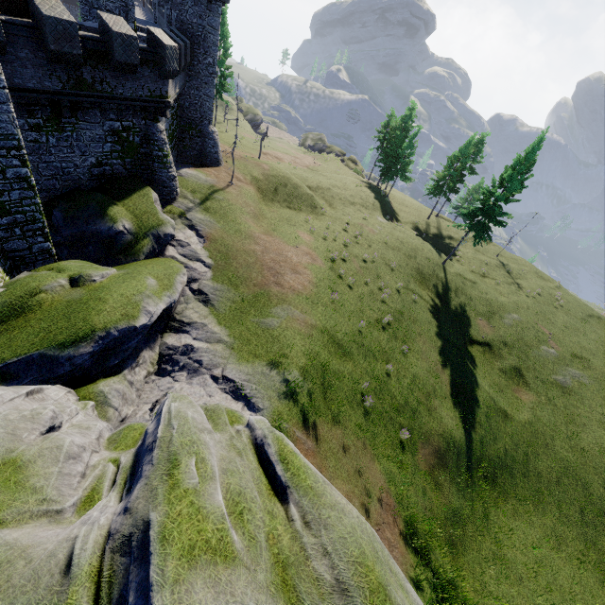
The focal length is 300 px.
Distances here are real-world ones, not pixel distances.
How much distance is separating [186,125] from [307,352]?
85.7 feet

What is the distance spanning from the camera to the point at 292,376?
14.9m

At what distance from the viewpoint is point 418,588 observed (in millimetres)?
13000

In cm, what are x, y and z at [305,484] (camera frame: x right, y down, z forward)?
(6, 303, 504)

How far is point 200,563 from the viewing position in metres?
3.36

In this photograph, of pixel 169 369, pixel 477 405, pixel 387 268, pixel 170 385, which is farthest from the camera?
pixel 387 268

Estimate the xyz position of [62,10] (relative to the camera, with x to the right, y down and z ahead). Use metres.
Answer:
(-11.30, -13.75, 14.27)

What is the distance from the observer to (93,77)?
655 inches

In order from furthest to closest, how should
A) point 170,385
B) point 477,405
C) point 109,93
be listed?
point 477,405 → point 109,93 → point 170,385

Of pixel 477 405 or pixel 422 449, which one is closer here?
pixel 422 449

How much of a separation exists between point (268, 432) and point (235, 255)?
1705 centimetres

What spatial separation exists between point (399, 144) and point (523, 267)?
27252 mm

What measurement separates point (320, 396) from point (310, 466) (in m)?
10.4

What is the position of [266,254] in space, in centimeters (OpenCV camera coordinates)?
(-276, -362, 2297)

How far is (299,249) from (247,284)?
22.1 feet

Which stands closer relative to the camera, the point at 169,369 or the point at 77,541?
the point at 77,541

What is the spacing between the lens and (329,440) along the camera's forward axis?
14750mm

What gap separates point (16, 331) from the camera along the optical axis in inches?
454

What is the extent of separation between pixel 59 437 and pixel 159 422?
7.41 ft

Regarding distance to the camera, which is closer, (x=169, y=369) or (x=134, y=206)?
(x=169, y=369)

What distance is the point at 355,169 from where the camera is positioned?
58.2 meters

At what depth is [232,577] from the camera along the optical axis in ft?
11.0

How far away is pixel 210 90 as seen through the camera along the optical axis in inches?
1105
